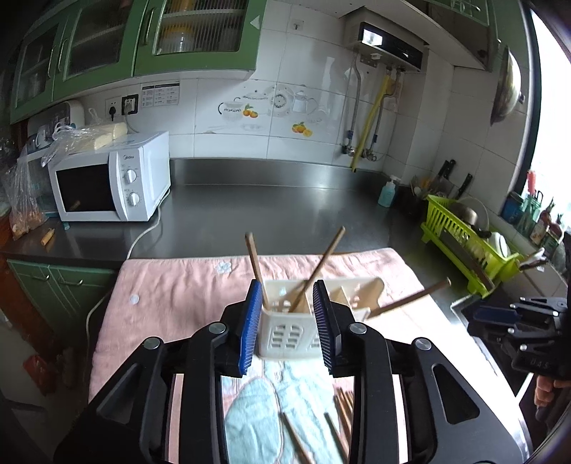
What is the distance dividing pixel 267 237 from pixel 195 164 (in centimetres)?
51.9

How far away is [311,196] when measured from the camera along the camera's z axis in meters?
0.974

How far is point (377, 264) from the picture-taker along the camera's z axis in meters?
0.593

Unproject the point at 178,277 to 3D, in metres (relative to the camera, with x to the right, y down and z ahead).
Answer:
(-0.245, 0.106, 0.447)

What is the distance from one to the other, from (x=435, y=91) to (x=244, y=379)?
1.325 m

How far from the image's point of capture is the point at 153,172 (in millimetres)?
618

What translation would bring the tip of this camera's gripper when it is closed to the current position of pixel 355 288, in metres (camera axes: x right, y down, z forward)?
(0.111, 0.061, 0.211)

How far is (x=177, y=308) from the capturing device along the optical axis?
1.242 feet

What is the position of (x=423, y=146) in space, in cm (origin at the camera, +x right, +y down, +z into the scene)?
(70.6, -43.5, 92.5)

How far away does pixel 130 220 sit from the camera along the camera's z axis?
58.3 cm

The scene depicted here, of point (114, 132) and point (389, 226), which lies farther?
point (389, 226)

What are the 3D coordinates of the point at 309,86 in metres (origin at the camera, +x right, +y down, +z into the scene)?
(0.094, -0.633, 0.815)

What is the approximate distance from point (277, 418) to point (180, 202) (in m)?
0.763

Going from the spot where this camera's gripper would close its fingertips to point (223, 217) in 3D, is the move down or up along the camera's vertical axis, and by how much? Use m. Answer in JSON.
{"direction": "up", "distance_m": 0.080}

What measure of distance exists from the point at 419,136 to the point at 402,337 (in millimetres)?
956

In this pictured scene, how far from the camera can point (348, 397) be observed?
10.85 inches

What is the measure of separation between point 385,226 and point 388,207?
0.238 metres

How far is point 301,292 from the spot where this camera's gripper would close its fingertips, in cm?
18.7

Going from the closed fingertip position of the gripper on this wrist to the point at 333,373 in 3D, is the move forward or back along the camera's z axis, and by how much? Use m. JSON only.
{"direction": "back", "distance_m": 0.067}

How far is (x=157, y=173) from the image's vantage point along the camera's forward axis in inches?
25.77

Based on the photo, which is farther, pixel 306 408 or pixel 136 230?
pixel 136 230

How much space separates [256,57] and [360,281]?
609 millimetres

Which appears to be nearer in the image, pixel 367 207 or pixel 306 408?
pixel 306 408

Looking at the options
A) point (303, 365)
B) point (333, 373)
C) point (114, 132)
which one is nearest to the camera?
point (333, 373)

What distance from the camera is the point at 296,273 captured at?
0.522 metres

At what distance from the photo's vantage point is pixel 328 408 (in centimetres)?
26.1

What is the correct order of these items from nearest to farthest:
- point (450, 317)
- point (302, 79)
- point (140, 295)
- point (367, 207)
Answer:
point (140, 295), point (450, 317), point (302, 79), point (367, 207)
